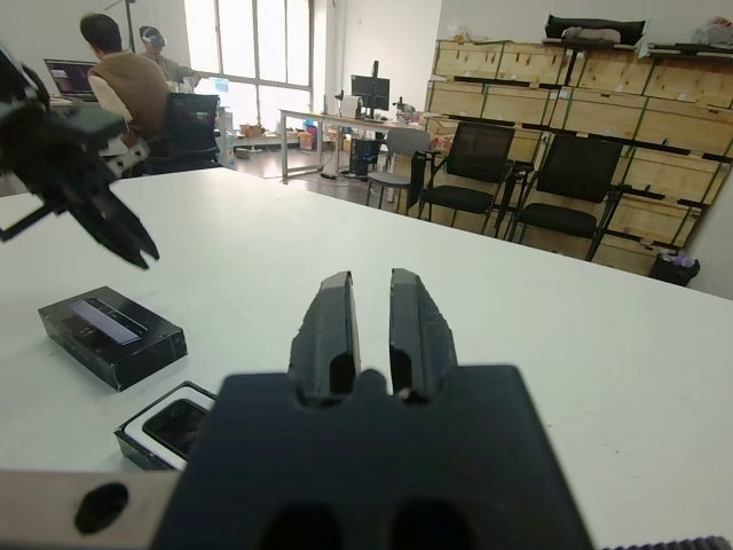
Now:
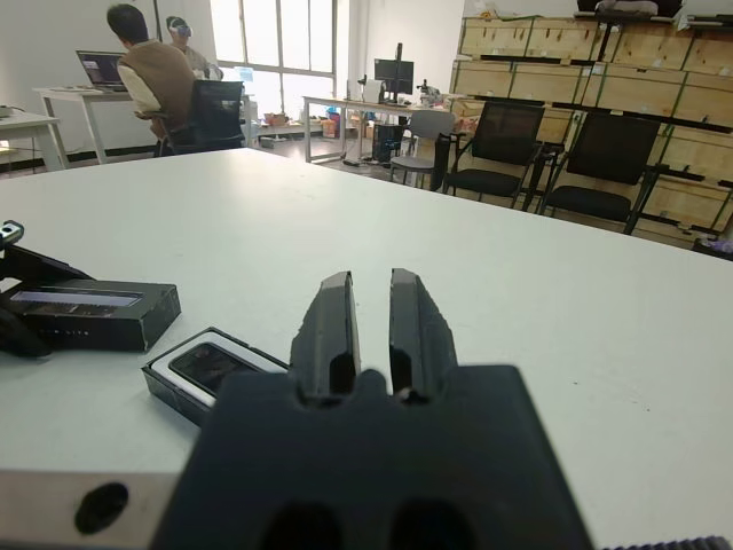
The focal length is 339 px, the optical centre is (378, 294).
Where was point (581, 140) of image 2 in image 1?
[549, 160]
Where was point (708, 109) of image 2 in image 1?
[667, 132]
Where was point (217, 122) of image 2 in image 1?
[191, 134]
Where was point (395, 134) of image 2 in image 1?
[372, 149]
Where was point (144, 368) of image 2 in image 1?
[117, 432]
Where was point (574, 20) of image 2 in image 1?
[542, 45]
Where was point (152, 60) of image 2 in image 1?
[125, 71]
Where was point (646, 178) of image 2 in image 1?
[610, 196]
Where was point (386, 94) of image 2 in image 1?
[363, 110]
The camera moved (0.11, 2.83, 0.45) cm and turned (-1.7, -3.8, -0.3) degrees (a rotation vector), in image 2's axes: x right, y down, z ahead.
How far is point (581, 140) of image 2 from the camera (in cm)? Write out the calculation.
Same point in image 1: (549, 160)
Lens distortion: small
Without the rotation = (549, 160) rotated by (1.7, 3.8, 0.3) degrees = (581, 144)
Parallax in y = 144 - 140 = 4 px, too small to triangulate
Depth ≈ 223.4 cm
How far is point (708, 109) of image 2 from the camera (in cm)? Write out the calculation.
Same point in image 1: (667, 132)
Lens distortion: too large to triangulate
Depth ≈ 195.1 cm
